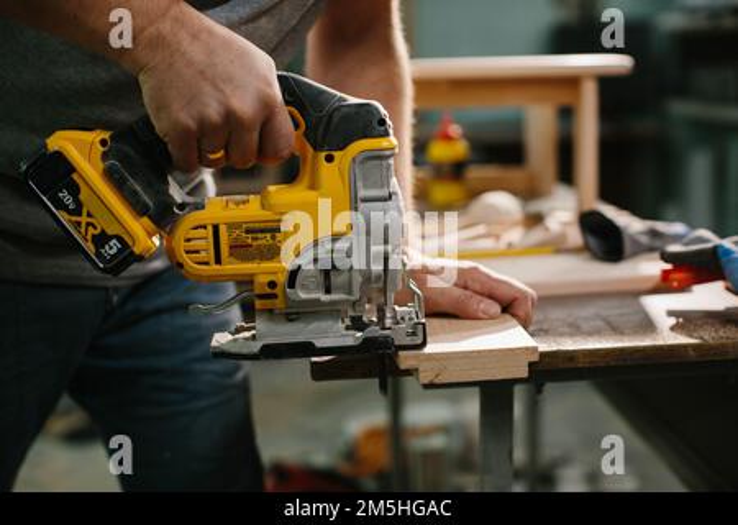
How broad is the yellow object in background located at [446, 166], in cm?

5.6 cm.

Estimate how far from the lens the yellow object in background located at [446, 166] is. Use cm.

204.7 cm.

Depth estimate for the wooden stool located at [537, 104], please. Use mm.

1857 mm.

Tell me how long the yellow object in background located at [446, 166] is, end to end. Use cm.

14.6 cm.

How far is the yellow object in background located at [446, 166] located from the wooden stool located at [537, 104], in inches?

9.2 in.

